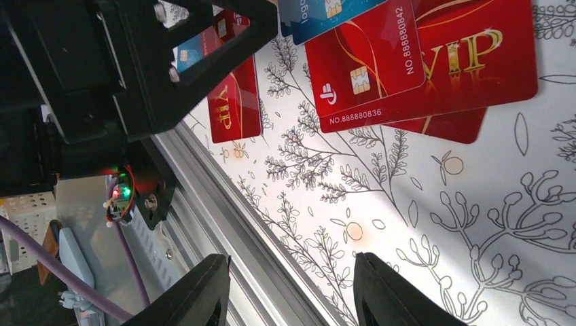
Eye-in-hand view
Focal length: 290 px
**Question:** Determine the left-right offset of the red card located at x=365, y=57 from the fingertips.
a: 3 cm to the right b: 3 cm to the left
**Answer:** a

**Question:** For the blue VIP card located at x=316, y=15, what's the left/right correction for the gripper? I need it in centimetres. A rough figure will do.
**Answer:** 1 cm to the right

**Question:** What's the distance to the red card located at x=365, y=57 from the camera position?
a: 9 cm b: 13 cm
**Answer:** b

**Question:** which way in the cam pic up or down so the jaws face the red card located at x=365, y=57
a: down b: up
**Answer:** b

